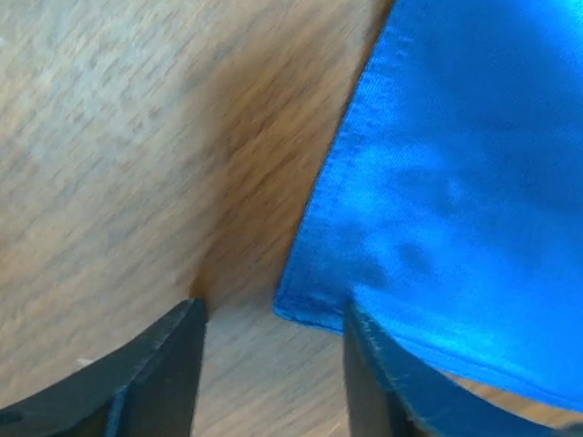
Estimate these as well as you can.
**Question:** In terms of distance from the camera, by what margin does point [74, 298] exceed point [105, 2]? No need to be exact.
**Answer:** 3 cm.

